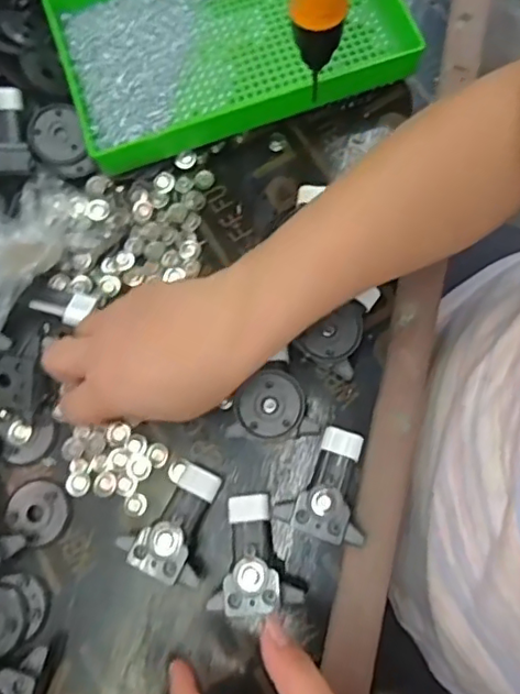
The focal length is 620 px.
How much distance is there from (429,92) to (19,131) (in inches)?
11.98

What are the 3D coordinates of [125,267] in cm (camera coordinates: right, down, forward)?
(-9.4, -5.7, 44.3)

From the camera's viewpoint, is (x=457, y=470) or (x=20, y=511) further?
(x=20, y=511)

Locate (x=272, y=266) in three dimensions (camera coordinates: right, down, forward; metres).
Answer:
(0.007, -0.046, 0.354)

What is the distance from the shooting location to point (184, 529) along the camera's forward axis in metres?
0.397

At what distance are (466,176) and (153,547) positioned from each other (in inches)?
11.02

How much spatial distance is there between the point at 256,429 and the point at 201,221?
15.7 centimetres

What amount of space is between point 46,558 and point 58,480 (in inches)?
1.84

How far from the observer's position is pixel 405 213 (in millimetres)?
340

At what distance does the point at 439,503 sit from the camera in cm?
39.0

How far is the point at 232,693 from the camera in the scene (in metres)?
0.415

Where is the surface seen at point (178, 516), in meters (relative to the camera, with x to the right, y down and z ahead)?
(-0.048, 0.101, 0.400)

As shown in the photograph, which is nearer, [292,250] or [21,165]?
[292,250]

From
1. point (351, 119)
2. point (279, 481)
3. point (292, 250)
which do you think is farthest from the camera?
point (351, 119)

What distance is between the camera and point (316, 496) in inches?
15.26

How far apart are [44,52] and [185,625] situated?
1.333ft

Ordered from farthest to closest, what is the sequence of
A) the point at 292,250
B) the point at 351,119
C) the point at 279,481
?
the point at 351,119 > the point at 279,481 > the point at 292,250

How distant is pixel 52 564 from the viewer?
0.422 m

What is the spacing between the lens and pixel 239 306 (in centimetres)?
35.6

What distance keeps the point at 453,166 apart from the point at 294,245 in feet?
0.322

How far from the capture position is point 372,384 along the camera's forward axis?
42.0 cm

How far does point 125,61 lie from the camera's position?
444mm

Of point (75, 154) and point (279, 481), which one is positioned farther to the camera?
point (75, 154)
